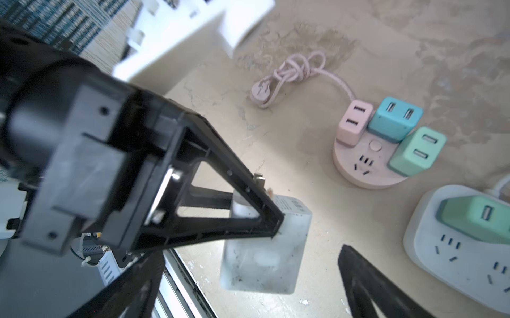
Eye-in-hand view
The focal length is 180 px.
Should the gripper move down or up in the image if it needs to back off from the white square power strip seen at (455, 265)?

up

Would the round button be close enough for the gripper if its fingertips can move just 10 centimetres? Return a boolean.

False

To put the white square power strip where the round button is, should it go right or left in the photo?

left

Which side should the gripper move toward to increase its distance from the plug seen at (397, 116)?

left

If the robot picked up the plug and carried it over to the white square power strip, would it move up or down in the image?

down

Is advancing the gripper 8.2 centimetres enough to take its fingertips past the plug? Return a boolean.

False

